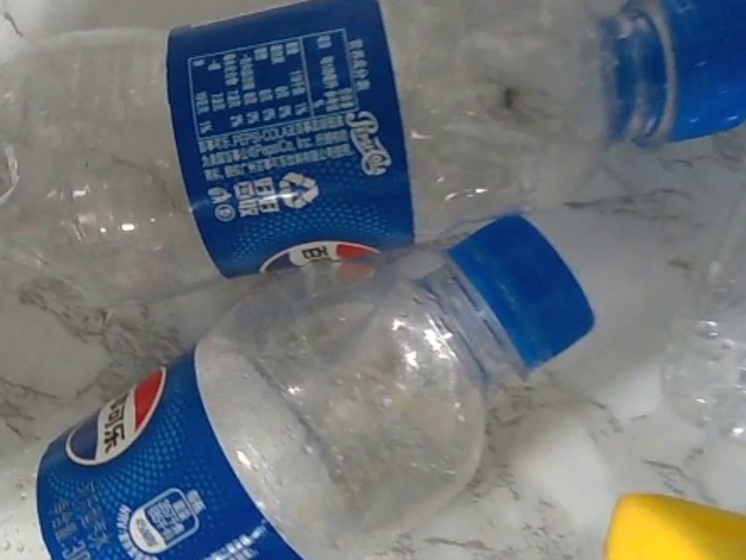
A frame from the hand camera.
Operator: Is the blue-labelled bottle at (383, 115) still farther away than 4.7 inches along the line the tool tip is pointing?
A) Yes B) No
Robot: B)
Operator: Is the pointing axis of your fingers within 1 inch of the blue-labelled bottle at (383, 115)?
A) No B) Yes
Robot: A)
